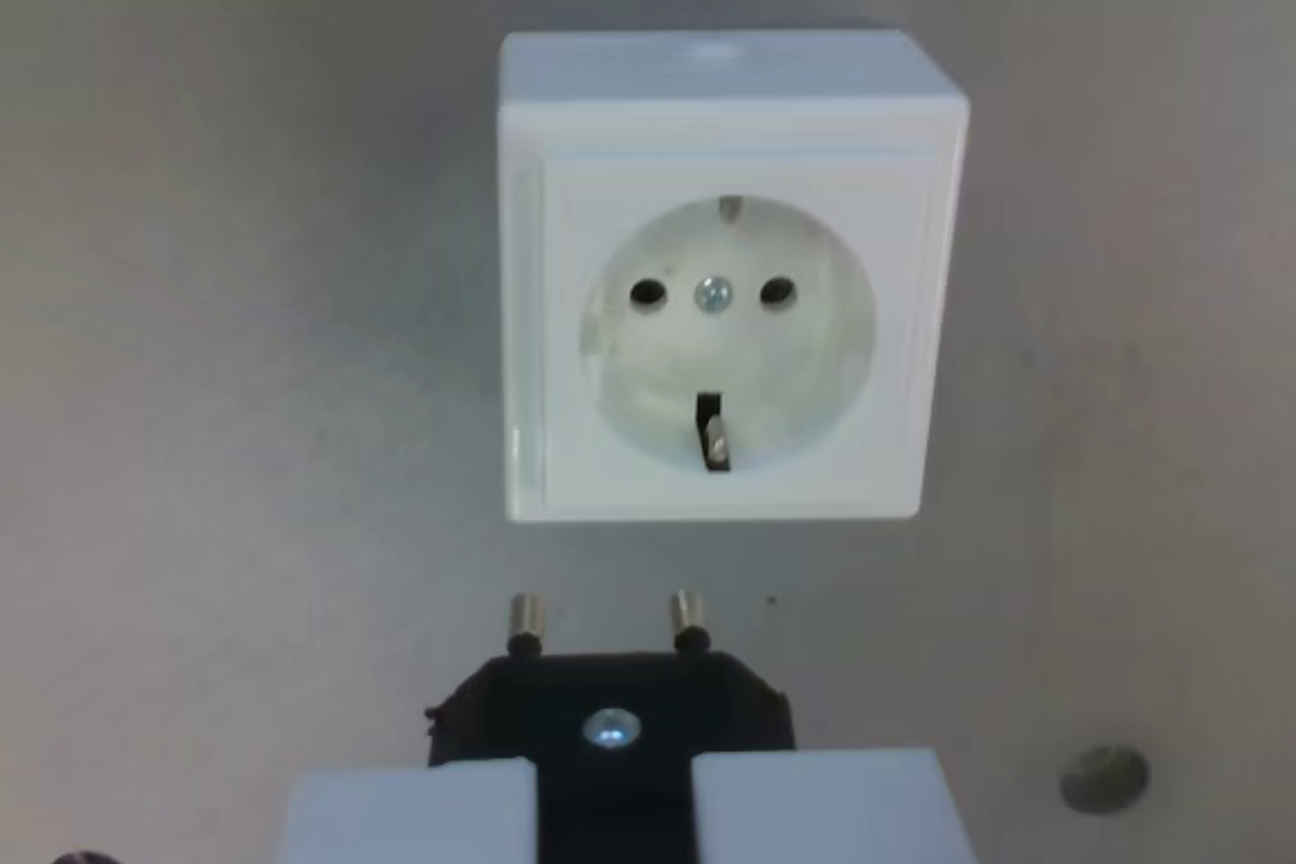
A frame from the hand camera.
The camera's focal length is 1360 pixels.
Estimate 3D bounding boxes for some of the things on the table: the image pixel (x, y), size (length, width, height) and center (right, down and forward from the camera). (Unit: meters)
- white power socket: [725, 255], [0.061, 0.059, 0.051], [0.009, -0.026, 0.204] m

